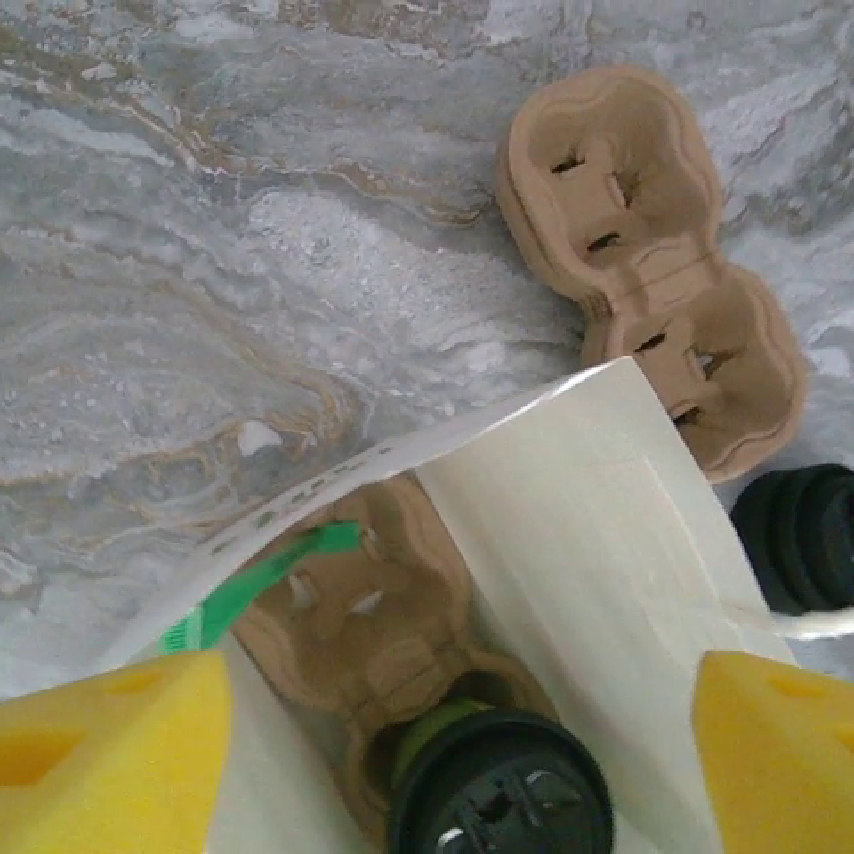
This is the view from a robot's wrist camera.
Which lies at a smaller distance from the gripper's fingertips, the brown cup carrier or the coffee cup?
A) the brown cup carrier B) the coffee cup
B
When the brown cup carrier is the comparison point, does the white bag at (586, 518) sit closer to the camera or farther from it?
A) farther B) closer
B
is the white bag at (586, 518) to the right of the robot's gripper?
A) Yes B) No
A
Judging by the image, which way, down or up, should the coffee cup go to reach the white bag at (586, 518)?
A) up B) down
A
